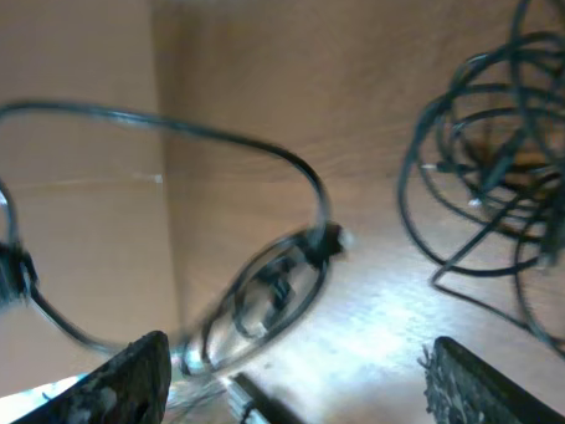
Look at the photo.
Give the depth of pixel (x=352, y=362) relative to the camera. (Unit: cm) about 39.6 cm
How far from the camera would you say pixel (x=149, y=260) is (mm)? about 935 mm
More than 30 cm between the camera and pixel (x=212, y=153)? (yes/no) yes
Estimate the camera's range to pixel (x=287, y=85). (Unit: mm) about 435 mm
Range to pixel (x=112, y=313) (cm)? about 90.5 cm
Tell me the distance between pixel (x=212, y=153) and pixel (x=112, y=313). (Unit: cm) about 48.2 cm
